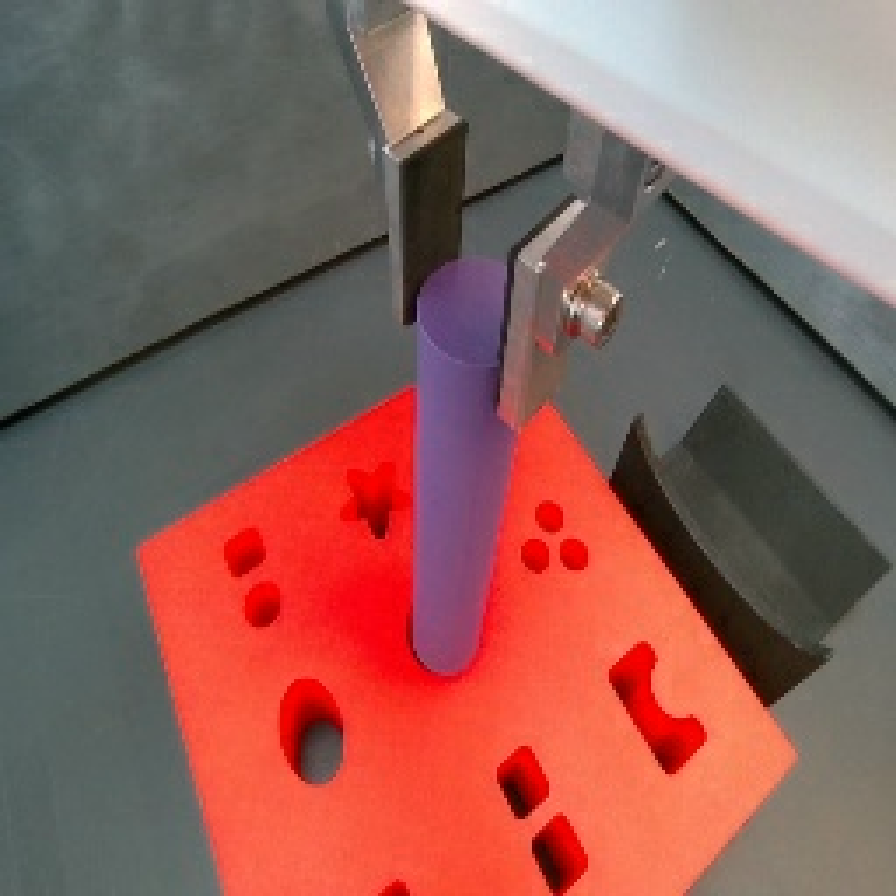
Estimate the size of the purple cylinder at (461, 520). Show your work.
Actual size ≈ 14.4 cm
Opposite edges: (459, 670), (467, 261)
Apparent size = √((467 - 459)² + (670 - 261)²) = 409 px
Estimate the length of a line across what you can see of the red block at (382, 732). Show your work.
Actual size ≈ 22.8 cm
Opposite edges: (211, 830), (668, 571)
Apparent size = √((668 - 211)² + (830 - 571)²) = 525 px
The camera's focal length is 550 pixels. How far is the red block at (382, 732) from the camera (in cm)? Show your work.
Depth = focal length · actual size / apparent size = 550 · 22.8 / 525 = 23.9 cm
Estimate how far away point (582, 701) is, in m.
0.25
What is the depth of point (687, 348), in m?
0.42
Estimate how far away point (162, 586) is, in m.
0.27
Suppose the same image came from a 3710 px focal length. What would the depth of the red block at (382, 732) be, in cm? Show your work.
Depth = focal length · actual size / apparent size = 3710 · 22.8 / 525 = 161.1 cm
